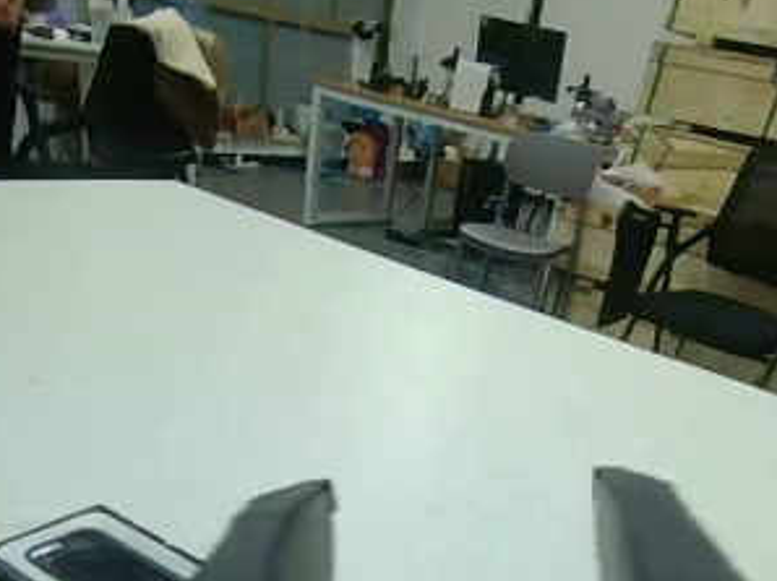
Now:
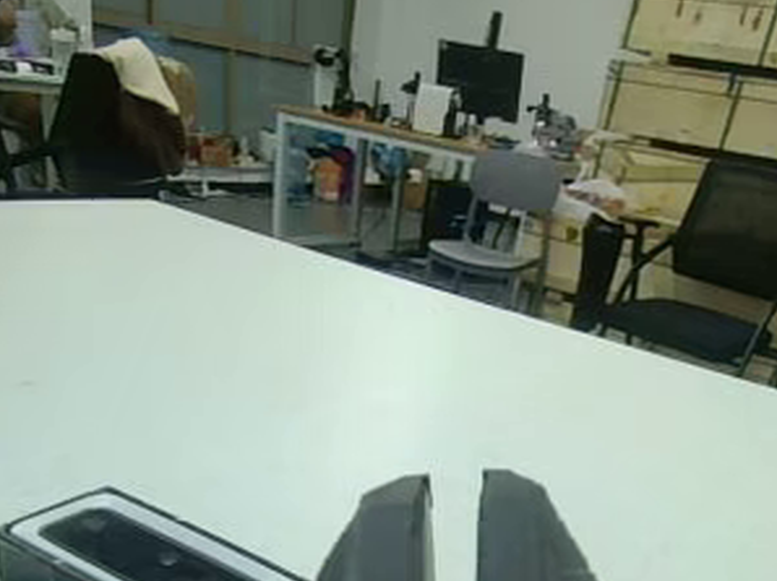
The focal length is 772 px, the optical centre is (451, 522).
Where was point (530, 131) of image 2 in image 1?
[569, 112]
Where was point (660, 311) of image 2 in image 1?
[693, 303]
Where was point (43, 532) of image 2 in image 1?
[29, 555]
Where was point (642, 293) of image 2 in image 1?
[675, 283]
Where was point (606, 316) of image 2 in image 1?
[636, 307]
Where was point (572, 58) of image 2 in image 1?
[613, 38]
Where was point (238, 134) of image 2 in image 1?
[274, 105]
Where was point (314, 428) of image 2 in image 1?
[320, 437]
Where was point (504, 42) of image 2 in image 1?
[546, 20]
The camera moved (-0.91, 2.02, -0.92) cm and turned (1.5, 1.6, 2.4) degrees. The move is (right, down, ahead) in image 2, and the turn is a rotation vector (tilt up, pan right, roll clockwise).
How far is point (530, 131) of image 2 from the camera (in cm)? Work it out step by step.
Match in image 1: (569, 112)
Lens distortion: small
Corrected for the turn = (569, 112) rotated by (-1.5, -1.6, -2.4) degrees = (529, 135)
Shift in y = 135 - 131 = 4 px, too small to triangulate
Depth ~ 395.0 cm
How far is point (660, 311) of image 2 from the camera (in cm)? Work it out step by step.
Match in image 1: (693, 303)
Lens distortion: small
Corrected for the turn = (693, 303) rotated by (-1.5, -1.6, -2.4) degrees = (659, 317)
Shift in y = 317 - 311 = 6 px, too small to triangulate
Depth ~ 259.9 cm
